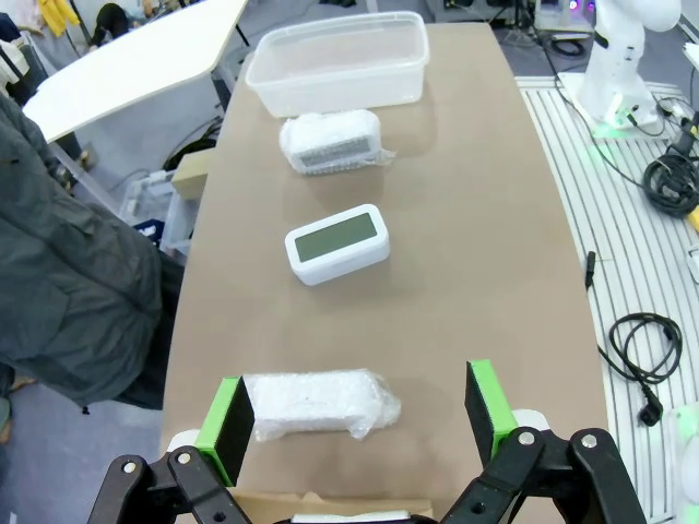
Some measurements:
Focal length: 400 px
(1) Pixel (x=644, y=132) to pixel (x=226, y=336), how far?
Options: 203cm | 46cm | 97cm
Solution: 97cm
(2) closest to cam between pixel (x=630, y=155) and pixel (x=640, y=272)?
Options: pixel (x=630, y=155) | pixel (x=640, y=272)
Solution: pixel (x=640, y=272)
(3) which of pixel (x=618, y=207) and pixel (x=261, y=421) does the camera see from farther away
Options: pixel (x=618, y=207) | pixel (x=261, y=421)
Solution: pixel (x=618, y=207)
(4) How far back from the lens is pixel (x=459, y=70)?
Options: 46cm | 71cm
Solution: 71cm
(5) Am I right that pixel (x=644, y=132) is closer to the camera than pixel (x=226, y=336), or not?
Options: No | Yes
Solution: No
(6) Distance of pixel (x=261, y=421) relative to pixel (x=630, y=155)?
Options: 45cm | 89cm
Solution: 89cm
